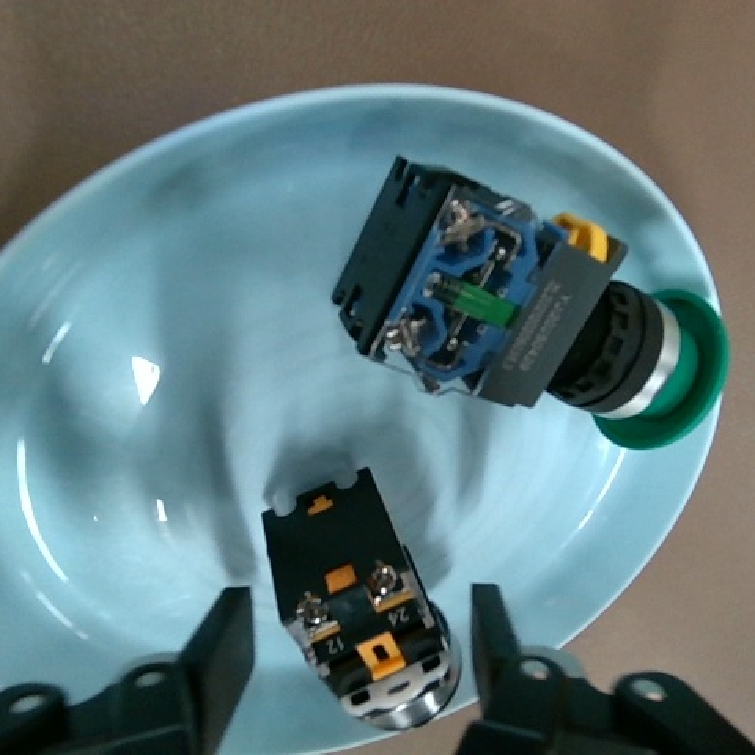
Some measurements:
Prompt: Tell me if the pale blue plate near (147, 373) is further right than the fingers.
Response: No

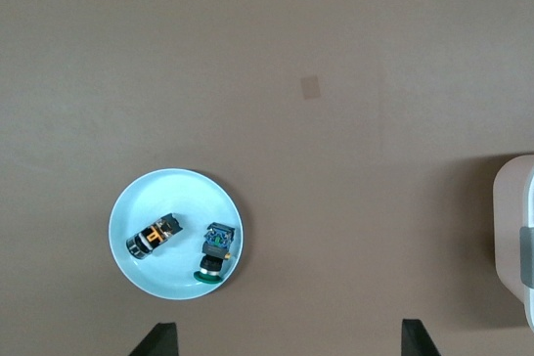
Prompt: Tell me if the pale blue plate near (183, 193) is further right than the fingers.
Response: No

